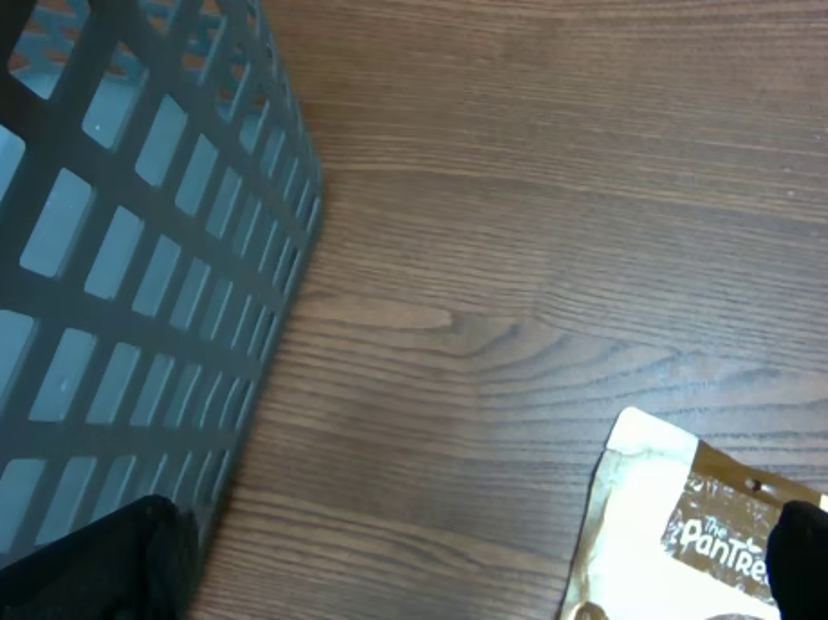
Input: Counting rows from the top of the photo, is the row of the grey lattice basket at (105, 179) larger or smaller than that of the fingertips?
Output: The row number is smaller for the grey lattice basket at (105, 179).
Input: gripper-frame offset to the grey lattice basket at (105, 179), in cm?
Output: The hand-frame displacement from the fingertips to the grey lattice basket at (105, 179) is 10.1 cm left, 3.7 cm up and 9.4 cm forward.
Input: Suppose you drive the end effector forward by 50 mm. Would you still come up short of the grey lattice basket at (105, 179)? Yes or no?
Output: Yes
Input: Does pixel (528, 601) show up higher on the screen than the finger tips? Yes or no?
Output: No.
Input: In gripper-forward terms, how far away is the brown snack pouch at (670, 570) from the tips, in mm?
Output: Ignoring sideways offset, the brown snack pouch at (670, 570) is ahead of the fingertips along the tool axis by 148 mm.
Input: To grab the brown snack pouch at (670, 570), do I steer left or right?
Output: Horizontally, the brown snack pouch at (670, 570) is offset from the gripper to the right.
